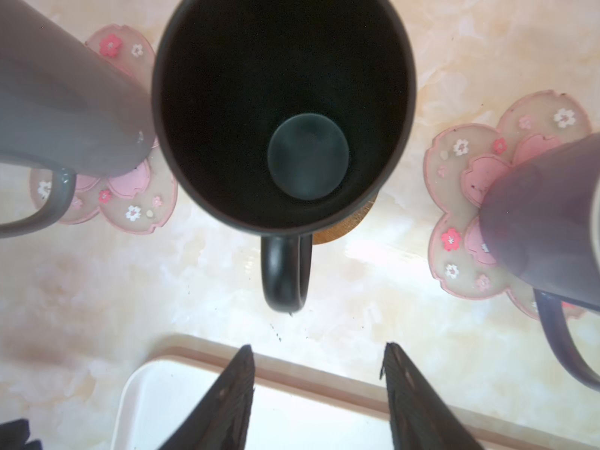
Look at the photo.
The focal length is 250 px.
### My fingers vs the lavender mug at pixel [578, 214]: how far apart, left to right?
0.106 m to the right

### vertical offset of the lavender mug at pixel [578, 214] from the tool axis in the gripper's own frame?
0.043 m up

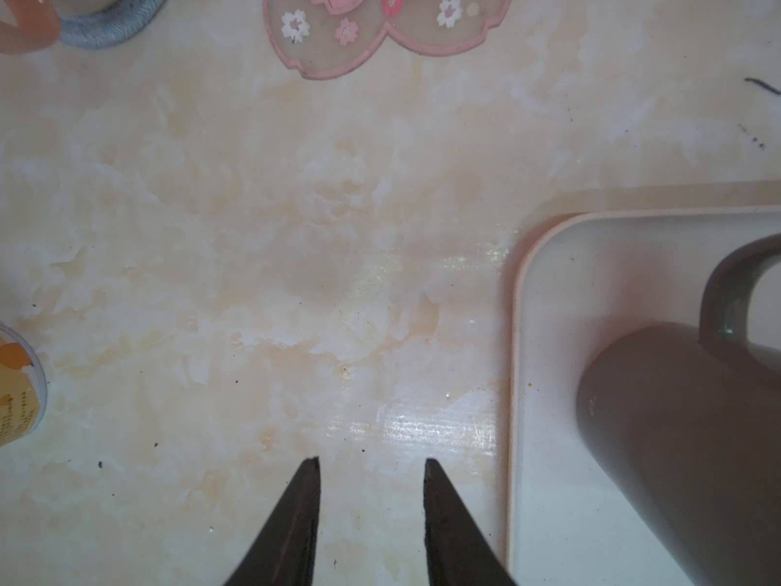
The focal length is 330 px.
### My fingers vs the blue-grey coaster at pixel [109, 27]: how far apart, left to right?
0.137 m to the left

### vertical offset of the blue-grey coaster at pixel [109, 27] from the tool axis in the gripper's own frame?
0.125 m up

